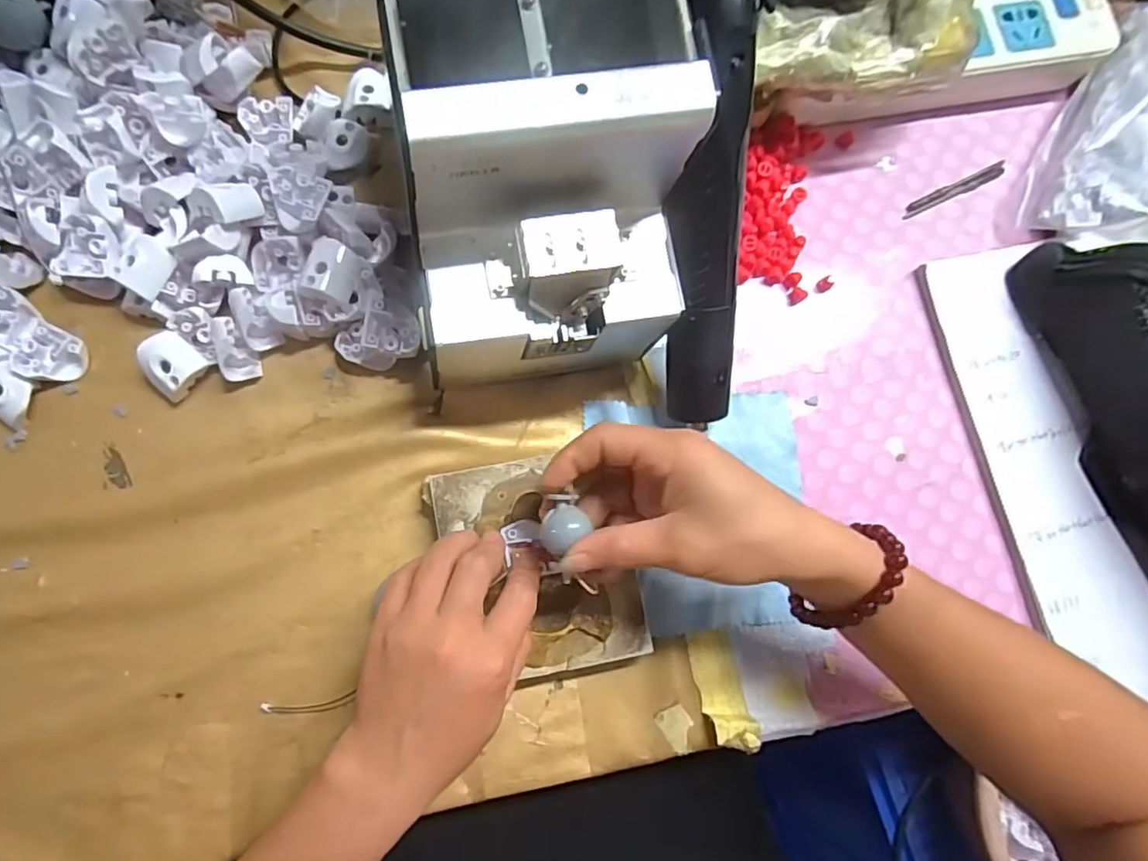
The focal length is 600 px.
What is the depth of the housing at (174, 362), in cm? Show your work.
Edge pixels: (143, 340), (192, 388)
Actual size: about 3.9 cm
Size in the image = sqrt((192 - 143)^2 + (388 - 340)^2) = 69 px
Depth = focal length * actual size / size in the image = 600 * 3.9 / 69 = 33.9 cm
